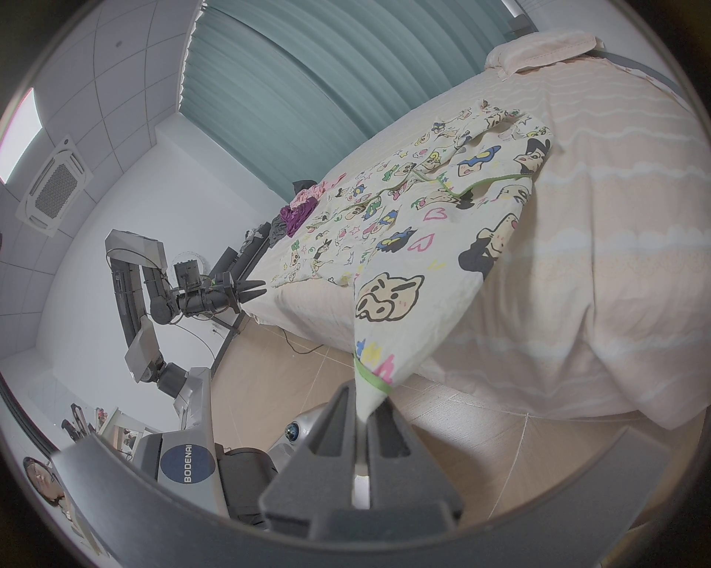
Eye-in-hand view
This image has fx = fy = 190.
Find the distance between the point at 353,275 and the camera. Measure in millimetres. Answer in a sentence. The estimated depth of the point at 353,275 from the camera is 260 mm.
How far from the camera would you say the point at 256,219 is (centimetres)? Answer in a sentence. The camera sees the point at 256,219 at a depth of 258.8 cm.
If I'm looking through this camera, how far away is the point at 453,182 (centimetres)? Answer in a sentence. In camera coordinates, the point at 453,182 has a depth of 17.9 cm.
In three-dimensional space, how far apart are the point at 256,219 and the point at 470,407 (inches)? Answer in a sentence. Between the point at 256,219 and the point at 470,407, the distance is 121.9 in.
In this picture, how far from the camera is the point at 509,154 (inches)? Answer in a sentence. The point at 509,154 appears at a camera distance of 5.4 in.
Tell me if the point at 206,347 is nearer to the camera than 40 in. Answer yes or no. no
